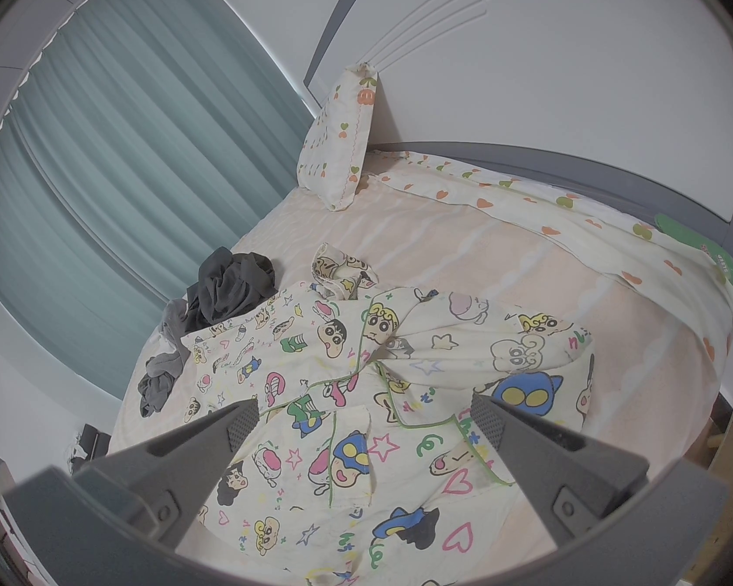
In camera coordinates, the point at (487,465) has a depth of 117 millimetres.
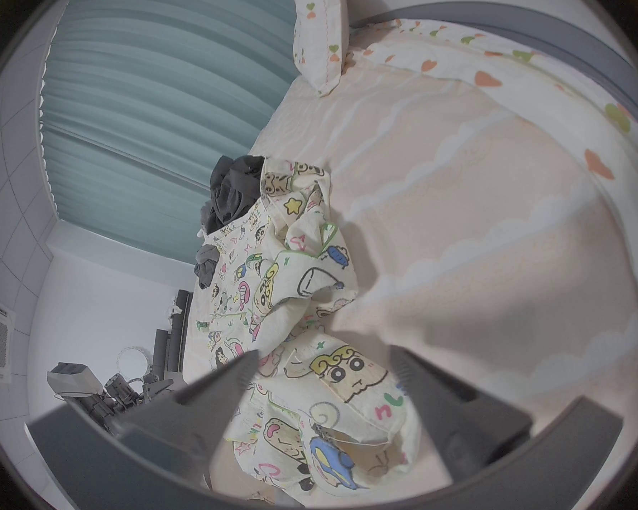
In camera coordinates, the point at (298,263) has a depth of 137 millimetres.
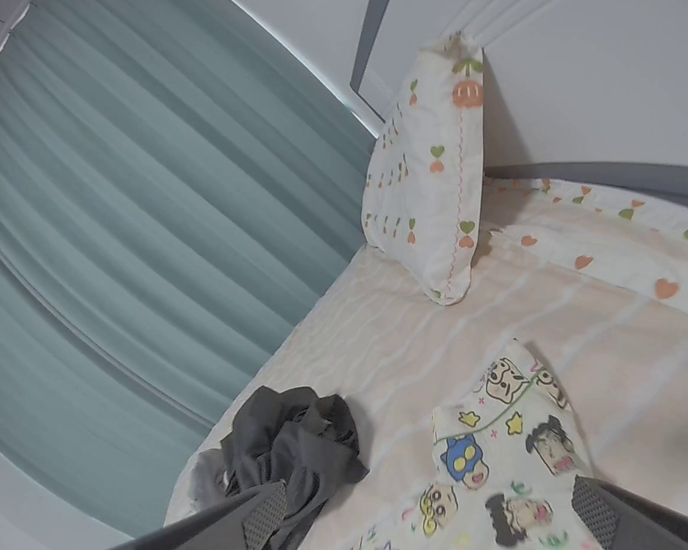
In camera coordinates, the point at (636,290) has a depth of 198 millimetres.
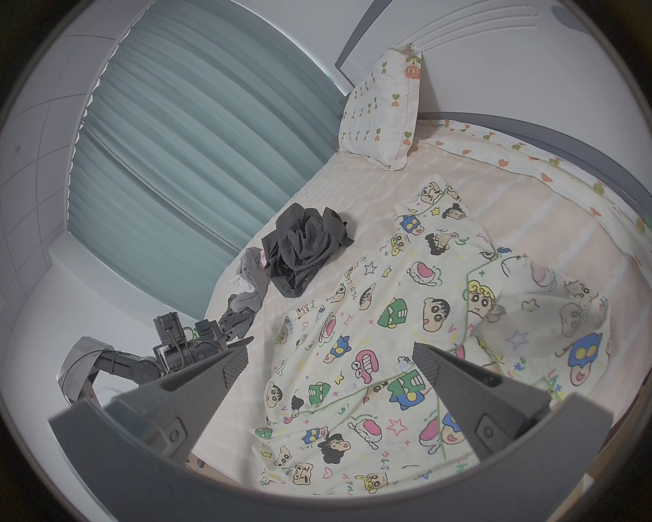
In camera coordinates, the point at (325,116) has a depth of 1186 millimetres.
